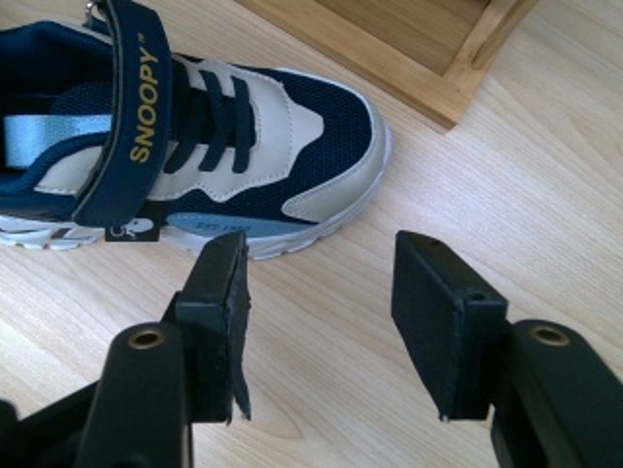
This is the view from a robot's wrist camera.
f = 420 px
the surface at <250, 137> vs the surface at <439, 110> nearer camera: the surface at <250, 137>
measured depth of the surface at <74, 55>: 15.8 cm
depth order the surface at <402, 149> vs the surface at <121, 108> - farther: the surface at <402, 149>
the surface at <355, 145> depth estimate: 19.3 cm
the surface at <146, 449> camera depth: 4.7 cm
